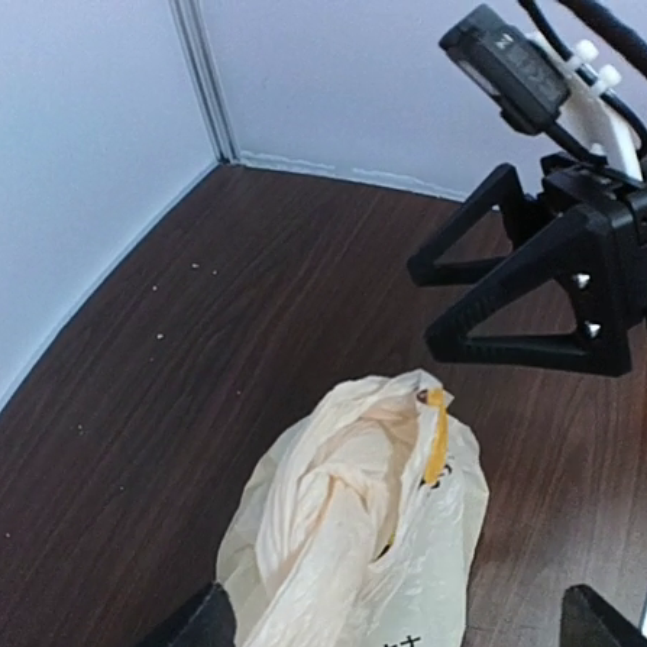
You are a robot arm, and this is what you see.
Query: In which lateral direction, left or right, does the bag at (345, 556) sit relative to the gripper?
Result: Left
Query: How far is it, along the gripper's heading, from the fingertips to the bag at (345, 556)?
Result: Roughly 6.6 cm
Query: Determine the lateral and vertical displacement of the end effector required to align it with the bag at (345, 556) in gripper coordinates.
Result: 1.9 cm to the left, 5.3 cm down
